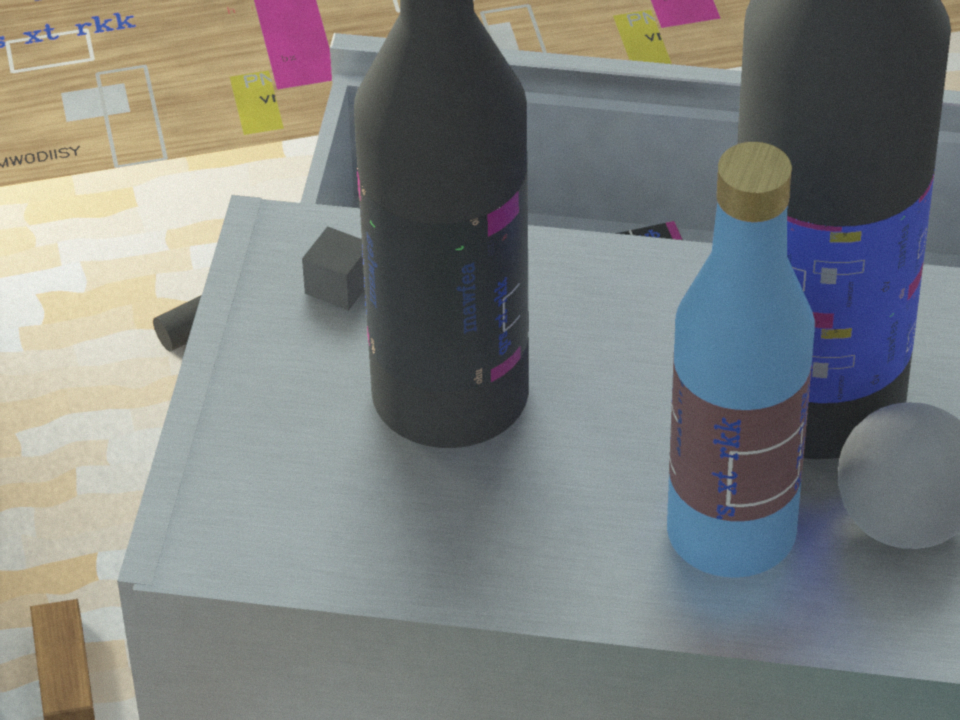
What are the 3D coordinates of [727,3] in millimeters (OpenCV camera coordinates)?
(248, -358, 3245)

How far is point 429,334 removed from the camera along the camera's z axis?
1474 millimetres

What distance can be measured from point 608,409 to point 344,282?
0.477ft

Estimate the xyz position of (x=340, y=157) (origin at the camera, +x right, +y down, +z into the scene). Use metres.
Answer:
(-0.076, -0.110, 1.762)

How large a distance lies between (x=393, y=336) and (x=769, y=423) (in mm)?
190

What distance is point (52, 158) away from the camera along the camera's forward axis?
311.0cm

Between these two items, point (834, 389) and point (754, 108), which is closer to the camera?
point (754, 108)

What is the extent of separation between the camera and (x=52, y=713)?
1.886m

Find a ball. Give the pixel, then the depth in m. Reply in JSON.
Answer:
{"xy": [903, 475], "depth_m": 1.438}

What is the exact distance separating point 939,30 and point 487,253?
225 millimetres

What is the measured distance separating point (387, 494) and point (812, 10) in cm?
32.3

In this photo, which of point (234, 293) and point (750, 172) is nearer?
point (750, 172)

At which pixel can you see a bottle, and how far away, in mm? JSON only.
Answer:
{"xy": [741, 380], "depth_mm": 1377}

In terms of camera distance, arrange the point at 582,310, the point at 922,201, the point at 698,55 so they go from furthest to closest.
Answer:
1. the point at 698,55
2. the point at 582,310
3. the point at 922,201

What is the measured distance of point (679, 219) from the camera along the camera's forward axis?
5.888 ft

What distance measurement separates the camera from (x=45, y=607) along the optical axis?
1.939m

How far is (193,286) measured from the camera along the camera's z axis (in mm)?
2149

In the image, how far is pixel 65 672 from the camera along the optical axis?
6.252 feet

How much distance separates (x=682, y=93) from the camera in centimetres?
173.6
